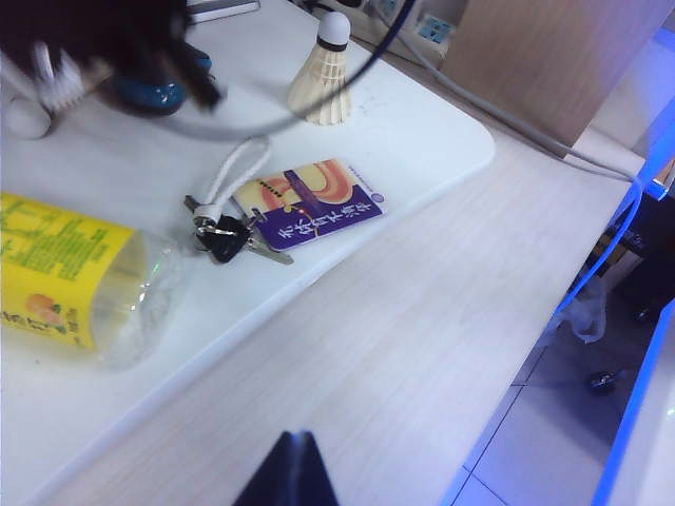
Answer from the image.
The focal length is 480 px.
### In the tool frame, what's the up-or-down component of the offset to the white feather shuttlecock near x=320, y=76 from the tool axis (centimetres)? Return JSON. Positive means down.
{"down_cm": -1.5}

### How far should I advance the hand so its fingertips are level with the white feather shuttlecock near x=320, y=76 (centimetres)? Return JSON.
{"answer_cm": 36.1}

